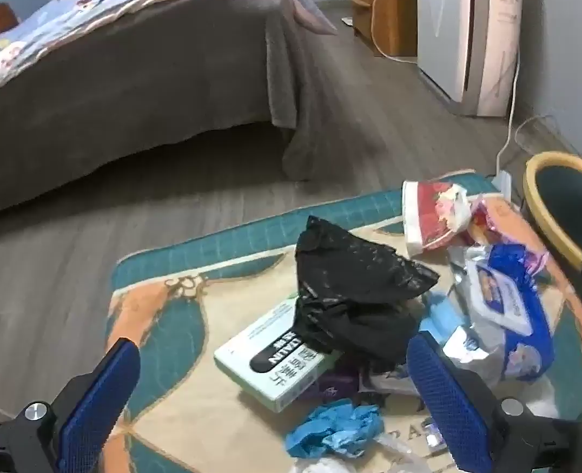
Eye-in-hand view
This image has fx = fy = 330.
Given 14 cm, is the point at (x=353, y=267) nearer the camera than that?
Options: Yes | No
No

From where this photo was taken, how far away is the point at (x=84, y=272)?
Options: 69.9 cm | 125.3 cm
69.9 cm

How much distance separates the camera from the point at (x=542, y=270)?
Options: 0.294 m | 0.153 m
0.294 m

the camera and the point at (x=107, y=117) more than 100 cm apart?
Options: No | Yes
No

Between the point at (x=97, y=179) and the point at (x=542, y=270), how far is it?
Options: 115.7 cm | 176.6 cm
115.7 cm

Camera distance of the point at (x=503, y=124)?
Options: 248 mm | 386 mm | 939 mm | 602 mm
939 mm

